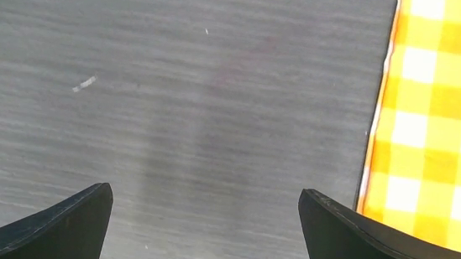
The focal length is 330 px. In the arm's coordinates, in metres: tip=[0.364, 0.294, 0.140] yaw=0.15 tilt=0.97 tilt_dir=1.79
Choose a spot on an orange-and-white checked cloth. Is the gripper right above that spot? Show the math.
Orange-and-white checked cloth: at (418, 189)
Spot straight below the gripper: (221, 191)
Error right in the picture ~ 0.150 m
Error up in the picture ~ 0.002 m
Picture right, in the arm's axes = (cos(yaw), sin(yaw)) = (cos(0.15), sin(0.15)) = (0.989, 0.149)
Picture up, in the arm's axes = (-sin(yaw), cos(yaw)) = (-0.149, 0.989)
Move = error right * picture right + error up * picture up = 0.150 * (0.989, 0.149) + 0.002 * (-0.149, 0.989) = (0.148, 0.024) m
Goal = tip + move = (0.364, 0.294) + (0.148, 0.024) = (0.512, 0.318) m
Length of the move = sqrt(0.148**2 + 0.024**2) = 0.150 m
Lined up (within 0.02 m)? 0.150 >= 0.02, so no
